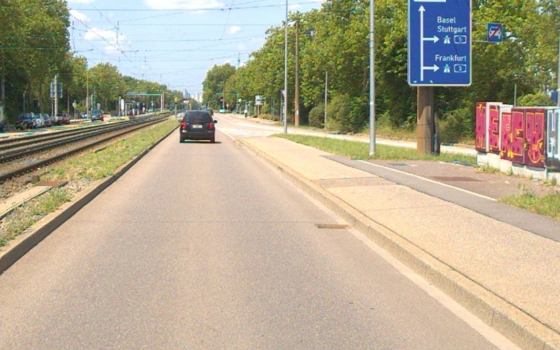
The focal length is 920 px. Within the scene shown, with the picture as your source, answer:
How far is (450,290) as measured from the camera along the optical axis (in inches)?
325

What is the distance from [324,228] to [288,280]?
3917 mm

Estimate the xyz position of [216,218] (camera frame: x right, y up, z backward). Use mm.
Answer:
(-914, -589, -13333)

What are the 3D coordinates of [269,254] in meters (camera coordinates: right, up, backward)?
(-0.12, -0.83, -10.20)

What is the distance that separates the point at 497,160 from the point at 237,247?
38.2ft

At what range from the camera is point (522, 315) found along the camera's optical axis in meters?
6.56

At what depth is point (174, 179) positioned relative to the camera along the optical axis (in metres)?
21.0

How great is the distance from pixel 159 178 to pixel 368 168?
4.83 m

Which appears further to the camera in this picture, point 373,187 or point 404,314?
point 373,187

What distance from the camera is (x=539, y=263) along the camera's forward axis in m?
8.49

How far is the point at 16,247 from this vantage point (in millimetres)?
9347

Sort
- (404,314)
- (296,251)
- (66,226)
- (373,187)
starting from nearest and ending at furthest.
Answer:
(404,314) < (296,251) < (66,226) < (373,187)

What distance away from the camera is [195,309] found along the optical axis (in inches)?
282

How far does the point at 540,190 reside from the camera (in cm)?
1532

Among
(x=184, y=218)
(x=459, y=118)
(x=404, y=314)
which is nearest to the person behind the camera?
(x=404, y=314)

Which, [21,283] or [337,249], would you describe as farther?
[337,249]

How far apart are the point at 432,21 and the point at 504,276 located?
22.4m

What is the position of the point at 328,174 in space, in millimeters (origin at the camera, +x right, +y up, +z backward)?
(1035, 9, -20255)

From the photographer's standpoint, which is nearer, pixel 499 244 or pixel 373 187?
pixel 499 244

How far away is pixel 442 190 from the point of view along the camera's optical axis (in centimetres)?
1541

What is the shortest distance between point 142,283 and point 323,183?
10.2 metres

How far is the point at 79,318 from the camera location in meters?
6.82

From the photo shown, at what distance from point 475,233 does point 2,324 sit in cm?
581
